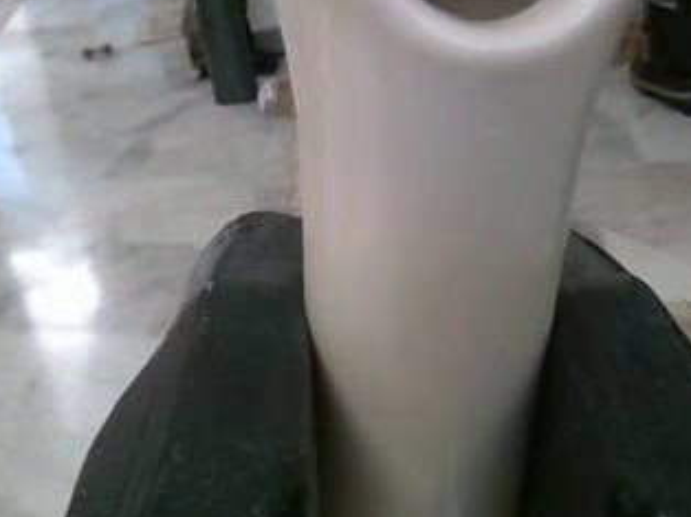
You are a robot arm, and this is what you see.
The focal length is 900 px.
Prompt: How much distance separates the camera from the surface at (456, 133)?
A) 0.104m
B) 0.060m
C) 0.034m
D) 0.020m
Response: B

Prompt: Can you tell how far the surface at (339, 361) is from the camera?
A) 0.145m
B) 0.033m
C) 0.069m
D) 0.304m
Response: C

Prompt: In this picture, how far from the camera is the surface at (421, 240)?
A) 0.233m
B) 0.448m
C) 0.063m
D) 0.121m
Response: C

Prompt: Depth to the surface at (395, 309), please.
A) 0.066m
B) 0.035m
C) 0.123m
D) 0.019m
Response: A

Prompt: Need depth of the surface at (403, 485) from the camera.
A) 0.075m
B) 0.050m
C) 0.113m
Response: A

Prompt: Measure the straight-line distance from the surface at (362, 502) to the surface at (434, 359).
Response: 0.016m

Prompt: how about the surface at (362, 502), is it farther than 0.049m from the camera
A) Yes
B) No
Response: A

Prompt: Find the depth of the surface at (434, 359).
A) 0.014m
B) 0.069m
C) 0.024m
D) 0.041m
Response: B

